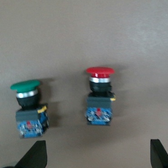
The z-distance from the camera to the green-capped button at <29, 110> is 24.9 cm.
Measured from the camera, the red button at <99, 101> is 24.2 cm away.
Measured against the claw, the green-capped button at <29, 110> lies left.
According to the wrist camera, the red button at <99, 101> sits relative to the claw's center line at 2.0 cm up.
